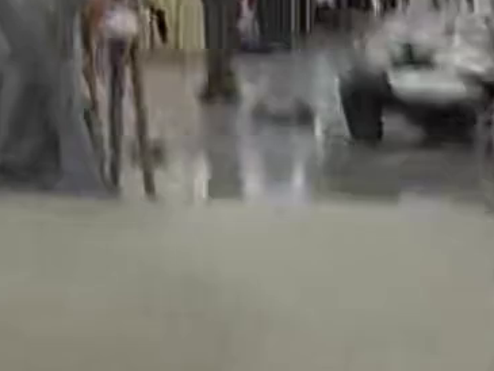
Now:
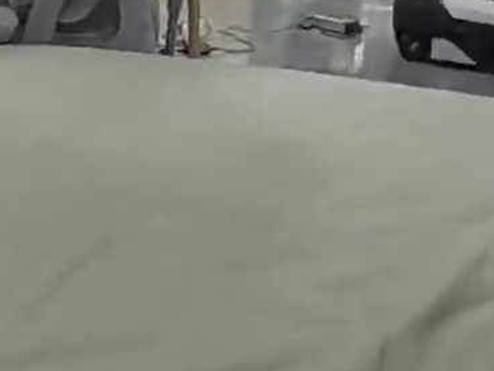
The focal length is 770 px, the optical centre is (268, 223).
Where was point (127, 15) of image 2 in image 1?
[68, 152]
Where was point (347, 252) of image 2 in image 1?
out of view
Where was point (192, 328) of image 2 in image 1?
out of view
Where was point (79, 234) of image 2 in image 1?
out of view
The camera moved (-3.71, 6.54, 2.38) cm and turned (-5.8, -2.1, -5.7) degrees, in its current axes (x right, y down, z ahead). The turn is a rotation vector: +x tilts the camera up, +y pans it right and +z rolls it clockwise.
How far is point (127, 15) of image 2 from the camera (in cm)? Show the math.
In image 1: (68, 152)
Lens distortion: too large to triangulate
Depth by eye ≈ 128.5 cm
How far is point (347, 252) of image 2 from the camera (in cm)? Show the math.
In image 1: out of view, so can't triangulate
Depth by eye ≈ 53.5 cm
